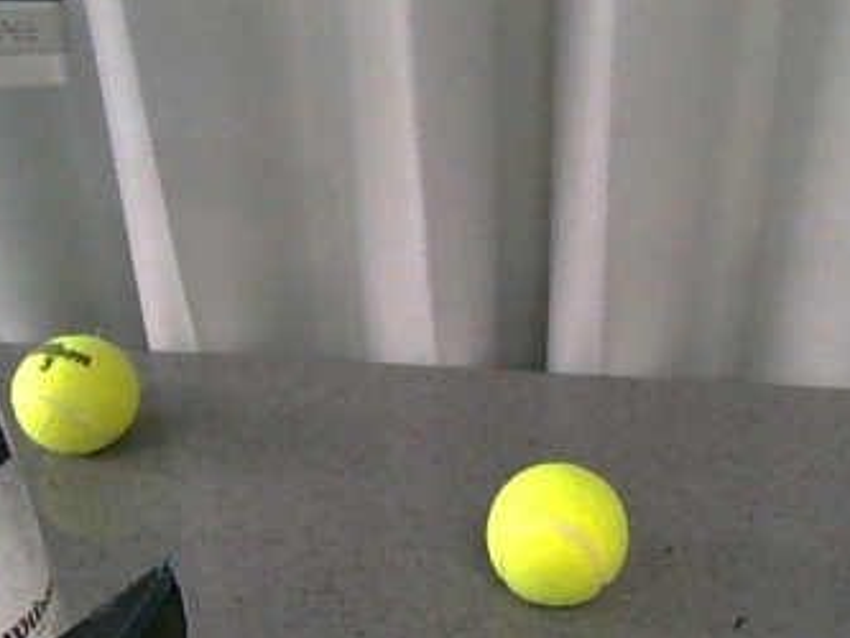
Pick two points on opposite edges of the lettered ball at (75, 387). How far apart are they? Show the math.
Actual size ≈ 6.8 cm
Opposite edges: (75, 335), (75, 452)
Size in pixels = 452 - 335 = 117 px
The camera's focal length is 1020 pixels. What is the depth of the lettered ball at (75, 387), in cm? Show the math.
Distance = focal length * actual size / size in pixels = 1020 * 6.8 / 117 = 59.3 cm
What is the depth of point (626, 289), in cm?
65.8
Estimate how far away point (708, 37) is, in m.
0.579
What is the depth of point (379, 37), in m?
0.580
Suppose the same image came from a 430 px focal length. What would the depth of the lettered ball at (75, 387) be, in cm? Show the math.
Distance = focal length * actual size / size in pixels = 430 * 6.8 / 117 = 25.0 cm
